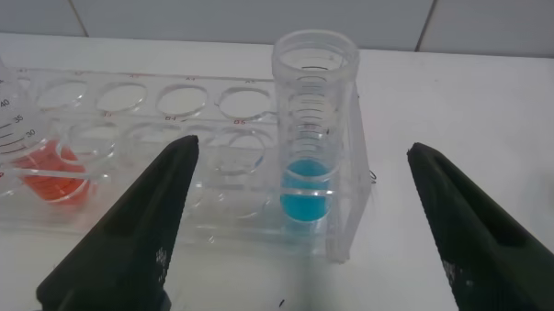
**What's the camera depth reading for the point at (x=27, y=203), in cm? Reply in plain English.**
From the lens, the point at (x=27, y=203) is about 20.5 cm away.

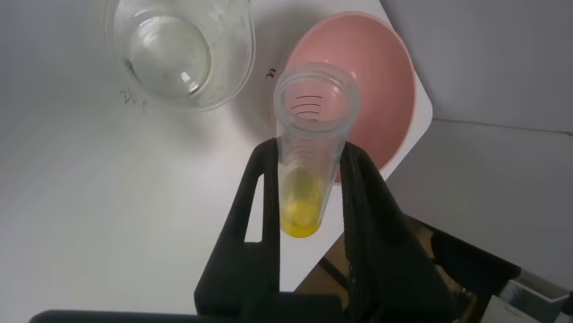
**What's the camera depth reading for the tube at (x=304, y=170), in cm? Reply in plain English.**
From the lens, the tube at (x=304, y=170) is about 12.1 cm away.

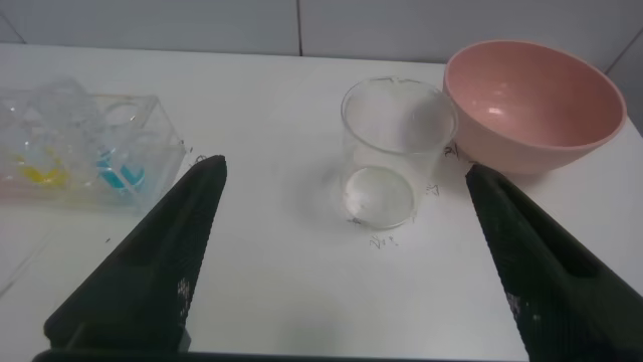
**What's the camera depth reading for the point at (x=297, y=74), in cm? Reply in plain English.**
From the lens, the point at (x=297, y=74) is about 42.0 cm away.

